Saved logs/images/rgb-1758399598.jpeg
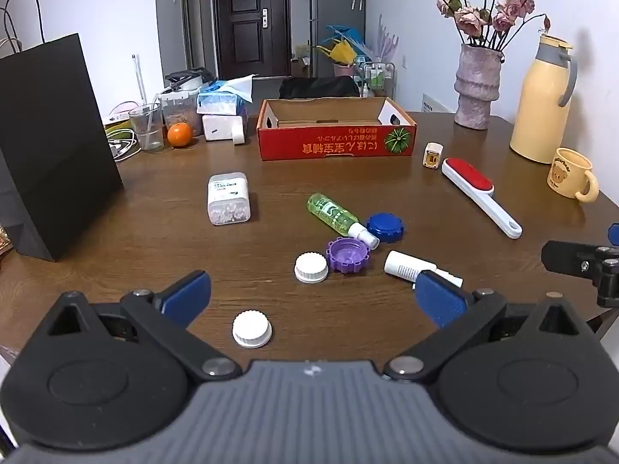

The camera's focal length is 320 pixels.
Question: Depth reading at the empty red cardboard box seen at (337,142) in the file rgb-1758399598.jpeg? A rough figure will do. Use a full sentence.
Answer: The empty red cardboard box seen at (337,142) in the file rgb-1758399598.jpeg is at a depth of 26 inches.

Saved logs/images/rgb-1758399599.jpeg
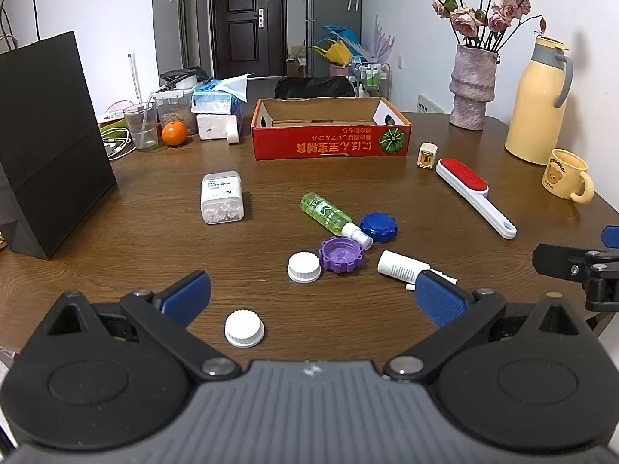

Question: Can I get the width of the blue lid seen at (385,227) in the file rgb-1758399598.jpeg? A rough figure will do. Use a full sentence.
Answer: A gripper closing on the blue lid seen at (385,227) in the file rgb-1758399598.jpeg needs an opening of about 2 inches.

